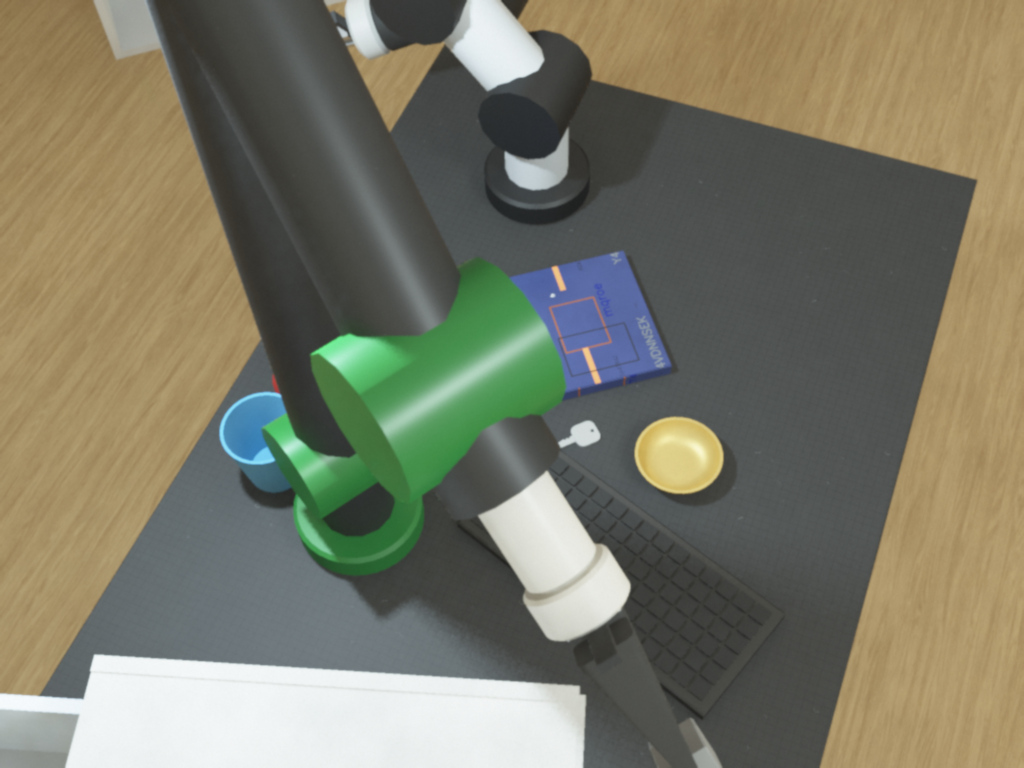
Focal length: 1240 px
**I need to know which is nearer the camera, the key at 582,435 or the point at 50,657.**
the key at 582,435

**Is the point at 112,366 nearer the camera than the point at 699,488, or is it the reverse?**
the point at 699,488

**What is the depth value of the bowl at 678,455?**
1.28 meters

**How far into the scene is the point at 807,616, counting from the camera?**
1.18 meters

